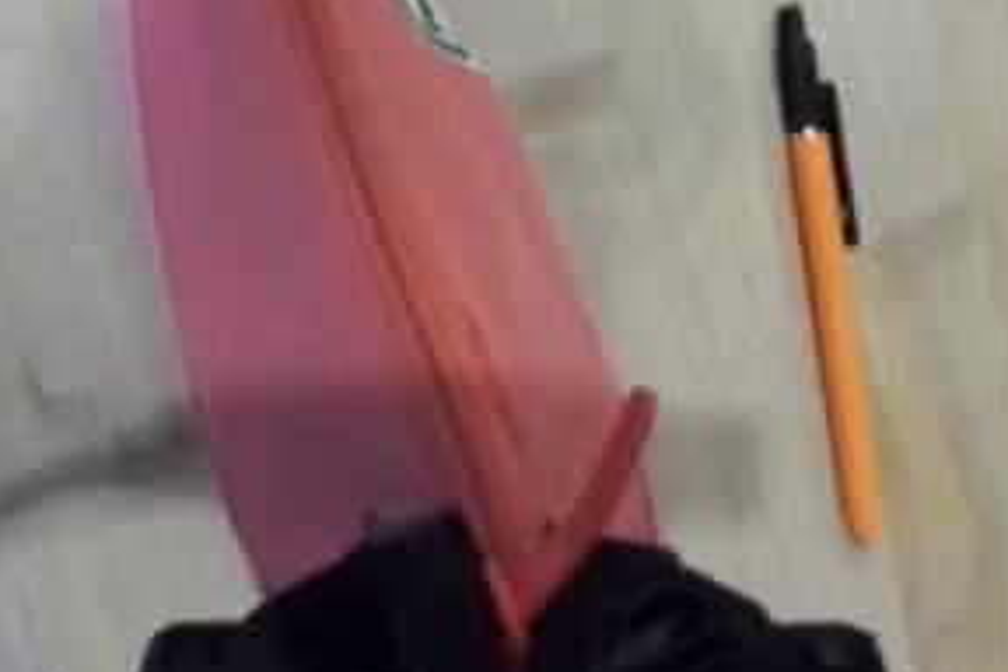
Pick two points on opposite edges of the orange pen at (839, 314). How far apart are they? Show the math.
Actual size ≈ 14.5 cm
Edges: (796, 10), (873, 543)
Apparent size = √((873 - 796)² + (543 - 10)²) = 539 px
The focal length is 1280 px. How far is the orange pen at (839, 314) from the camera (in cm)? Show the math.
Distance from the camera = focal length × actual size / apparent size = 1280 × 14.5 / 539 = 34.4 cm
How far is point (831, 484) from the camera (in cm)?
35.7
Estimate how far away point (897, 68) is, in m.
0.35
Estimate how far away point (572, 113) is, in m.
0.34
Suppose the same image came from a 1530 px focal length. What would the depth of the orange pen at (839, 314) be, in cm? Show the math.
Distance from the camera = focal length × actual size / apparent size = 1530 × 14.5 / 539 = 41.2 cm
